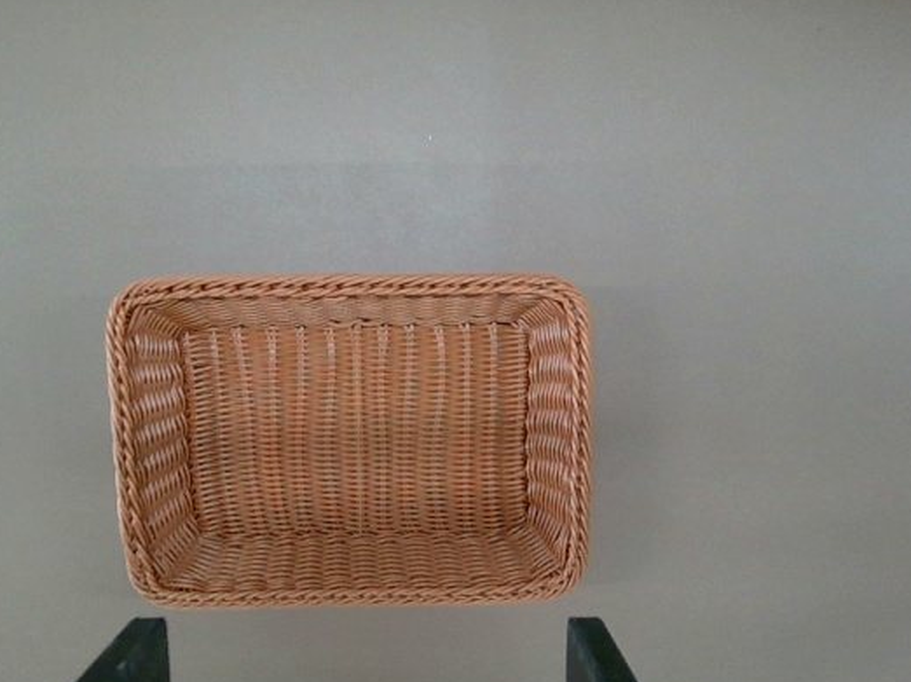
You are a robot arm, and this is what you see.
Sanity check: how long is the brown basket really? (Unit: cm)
33.9 centimeters.

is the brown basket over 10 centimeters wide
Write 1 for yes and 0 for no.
1

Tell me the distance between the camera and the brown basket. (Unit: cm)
47.4 centimeters.

